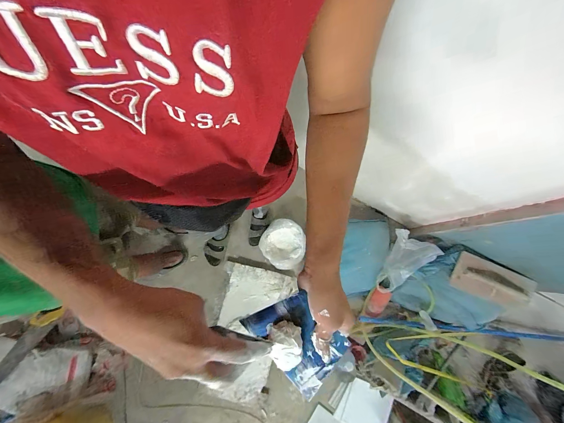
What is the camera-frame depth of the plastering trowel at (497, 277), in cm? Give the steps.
Edge pixels: (454, 266), (531, 297)
Actual size across the line of sight ~ 34.6 cm
Size in the image = sqrt((531 - 454)**2 + (297 - 266)**2) = 83 px
Focal length ~ 240 px
Depth = focal length * actual size / size in the image = 240 * 34.6 / 83 = 100.0 cm
